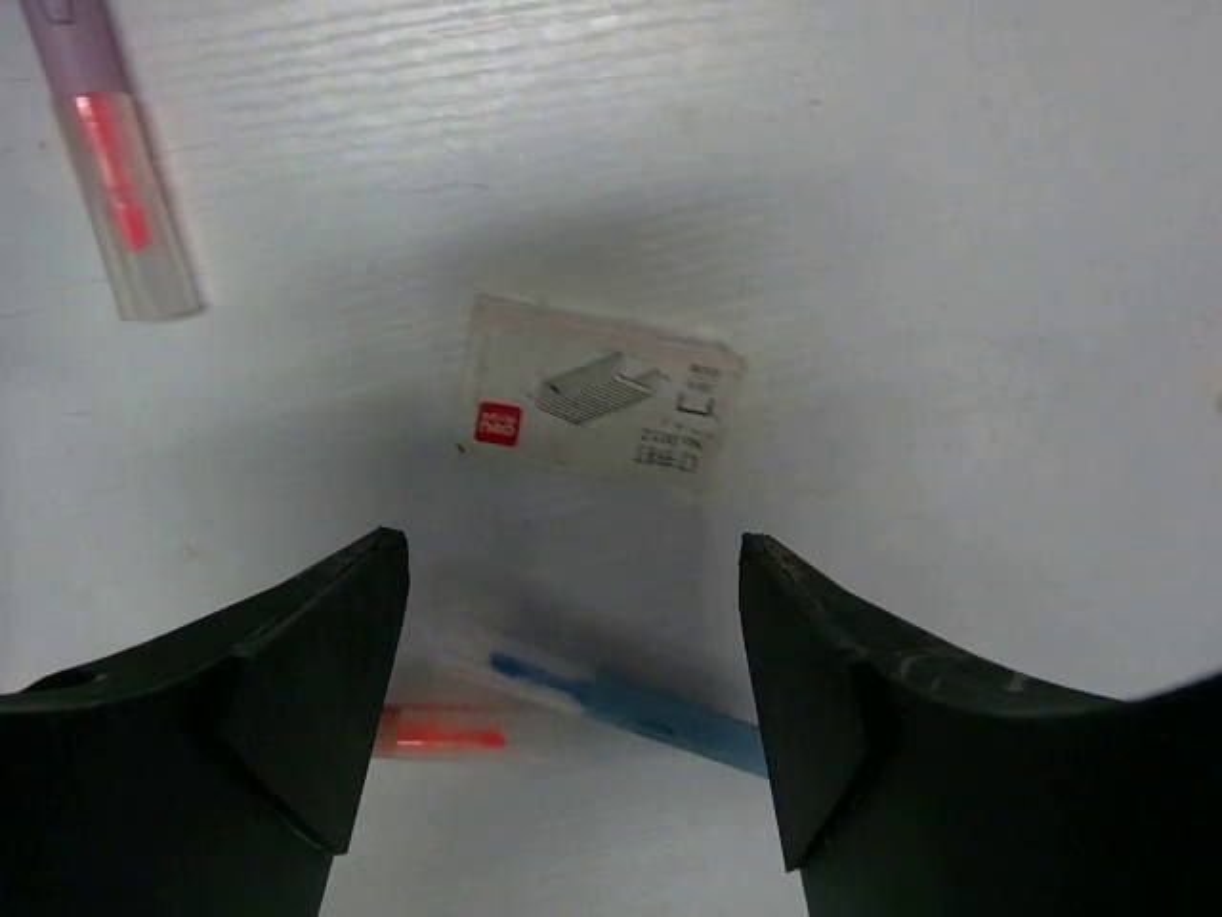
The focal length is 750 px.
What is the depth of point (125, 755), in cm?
6.3
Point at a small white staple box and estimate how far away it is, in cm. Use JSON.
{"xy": [602, 411], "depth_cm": 14.9}
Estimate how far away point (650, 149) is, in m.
0.14
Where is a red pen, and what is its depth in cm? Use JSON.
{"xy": [440, 732], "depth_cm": 18.8}
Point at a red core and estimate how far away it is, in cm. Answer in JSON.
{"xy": [119, 172], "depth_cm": 13.3}
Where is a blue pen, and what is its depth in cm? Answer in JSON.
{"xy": [631, 711], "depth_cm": 18.8}
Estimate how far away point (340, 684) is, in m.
0.11
